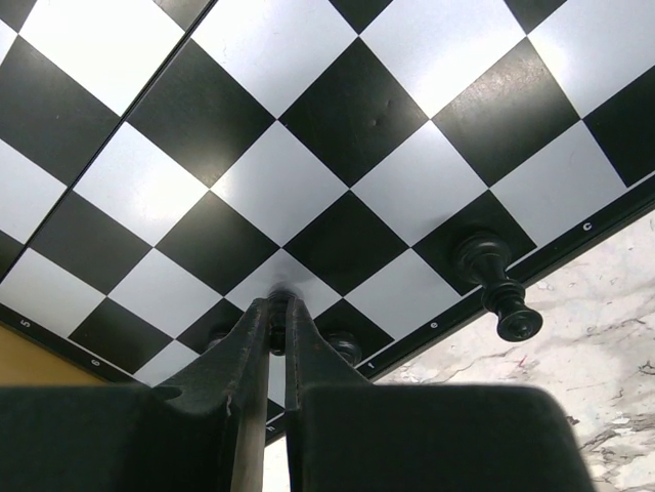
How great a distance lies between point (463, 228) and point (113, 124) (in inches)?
4.54

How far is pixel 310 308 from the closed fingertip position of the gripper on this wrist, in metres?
0.023

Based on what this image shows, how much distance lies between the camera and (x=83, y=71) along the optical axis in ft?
0.388

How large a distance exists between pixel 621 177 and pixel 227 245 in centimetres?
12.9

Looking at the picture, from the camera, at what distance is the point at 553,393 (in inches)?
9.01

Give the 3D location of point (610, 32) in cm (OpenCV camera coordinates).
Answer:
(7.4, -5.6, 12.1)

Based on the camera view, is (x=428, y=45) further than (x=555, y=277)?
No

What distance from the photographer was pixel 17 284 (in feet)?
0.517

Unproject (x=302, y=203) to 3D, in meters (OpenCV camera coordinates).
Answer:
(-0.008, -0.014, 0.144)

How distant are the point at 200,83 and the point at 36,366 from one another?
13.5cm

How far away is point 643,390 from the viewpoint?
23.0cm

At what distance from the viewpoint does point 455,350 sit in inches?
8.21

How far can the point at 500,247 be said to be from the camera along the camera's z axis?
5.89 inches

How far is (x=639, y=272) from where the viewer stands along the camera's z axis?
0.188 meters

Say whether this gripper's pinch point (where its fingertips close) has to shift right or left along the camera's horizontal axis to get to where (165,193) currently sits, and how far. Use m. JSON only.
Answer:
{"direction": "left", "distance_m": 0.036}

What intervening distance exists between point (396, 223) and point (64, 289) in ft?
0.407

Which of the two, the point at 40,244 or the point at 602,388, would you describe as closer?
the point at 40,244

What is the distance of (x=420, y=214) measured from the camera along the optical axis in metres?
0.149

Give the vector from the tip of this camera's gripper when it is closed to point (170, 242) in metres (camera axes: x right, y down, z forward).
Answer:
(-0.038, -0.022, 0.002)

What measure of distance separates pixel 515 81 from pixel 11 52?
0.139 m

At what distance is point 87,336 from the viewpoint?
0.569 feet

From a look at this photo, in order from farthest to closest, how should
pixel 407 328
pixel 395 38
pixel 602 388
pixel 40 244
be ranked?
pixel 602 388, pixel 407 328, pixel 40 244, pixel 395 38

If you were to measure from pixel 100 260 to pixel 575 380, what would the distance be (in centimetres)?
22.4

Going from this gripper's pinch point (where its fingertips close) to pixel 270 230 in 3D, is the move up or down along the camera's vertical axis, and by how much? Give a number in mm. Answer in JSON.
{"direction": "up", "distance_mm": 26}

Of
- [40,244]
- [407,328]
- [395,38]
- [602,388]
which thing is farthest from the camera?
[602,388]

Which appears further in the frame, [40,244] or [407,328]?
[407,328]

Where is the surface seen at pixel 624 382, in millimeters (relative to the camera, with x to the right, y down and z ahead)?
(147, 68, 226)
